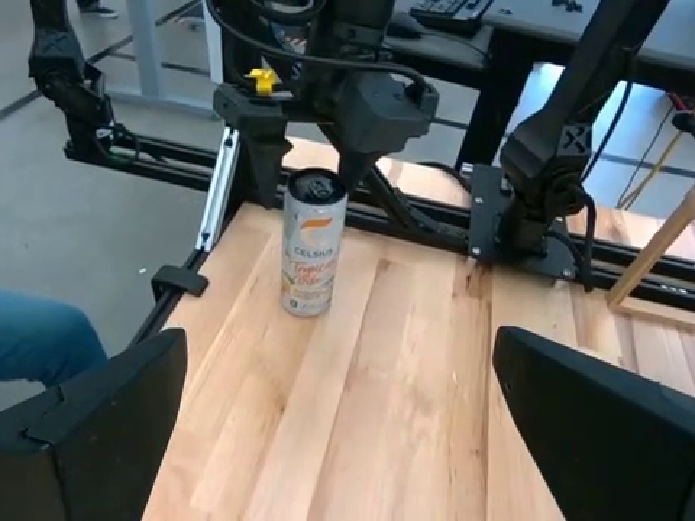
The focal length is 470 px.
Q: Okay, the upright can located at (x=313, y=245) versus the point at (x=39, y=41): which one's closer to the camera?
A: upright can located at (x=313, y=245)
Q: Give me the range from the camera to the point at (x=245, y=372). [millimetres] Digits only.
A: 448
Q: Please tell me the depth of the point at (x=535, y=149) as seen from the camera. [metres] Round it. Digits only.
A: 0.52
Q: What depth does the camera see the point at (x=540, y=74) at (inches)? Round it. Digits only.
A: 36
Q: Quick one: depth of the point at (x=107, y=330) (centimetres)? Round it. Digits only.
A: 134
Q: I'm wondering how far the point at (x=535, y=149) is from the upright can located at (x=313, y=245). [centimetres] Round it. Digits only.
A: 27
